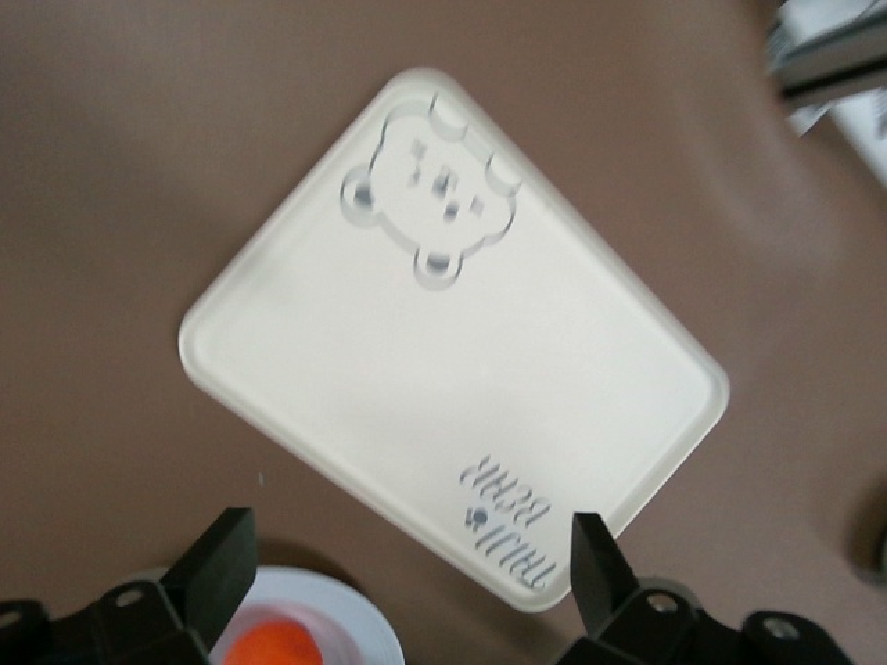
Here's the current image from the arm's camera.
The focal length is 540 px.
The side offset from the fingertips to the orange works out to 11.7 cm left.
Along where the gripper points, the separation between its tips and the tray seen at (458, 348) is 24.8 cm.
The approach depth from the fingertips to the orange is about 20.3 cm.
The horizontal offset in the image from the tool tip to the tray is 1.8 cm right.
For pointing at the orange, the required shift in the wrist image is down.
